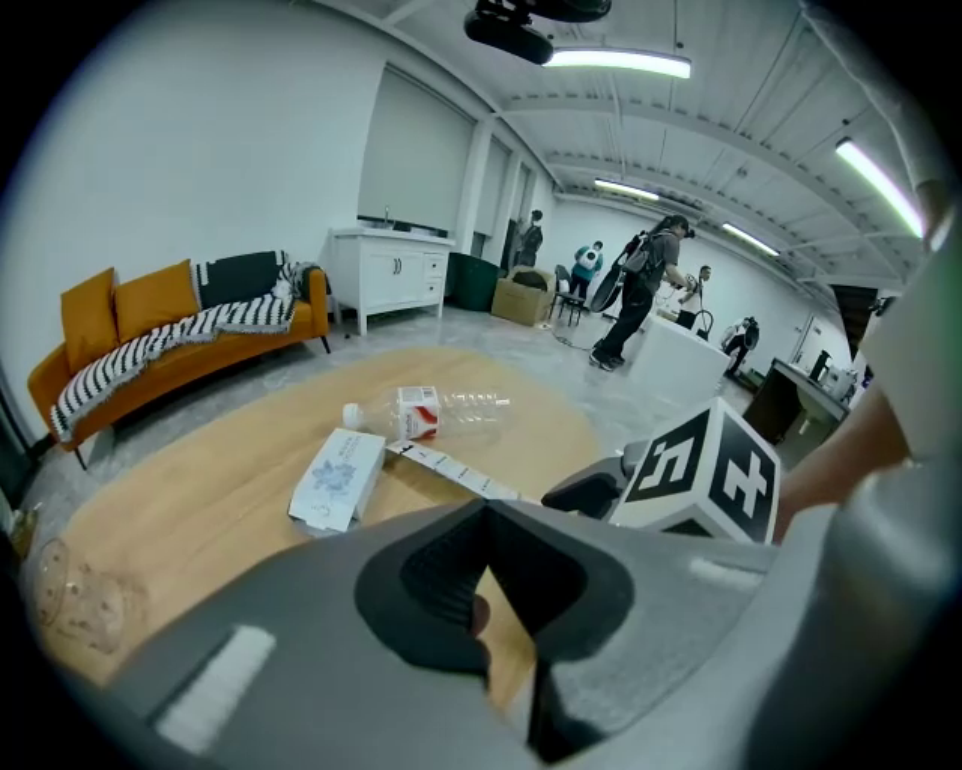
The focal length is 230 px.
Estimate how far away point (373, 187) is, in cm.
156.1
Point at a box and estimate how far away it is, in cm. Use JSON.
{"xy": [332, 494], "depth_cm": 17.8}
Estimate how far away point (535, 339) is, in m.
2.247
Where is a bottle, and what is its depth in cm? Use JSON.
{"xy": [402, 412], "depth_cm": 26.5}
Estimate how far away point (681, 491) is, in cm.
7.6
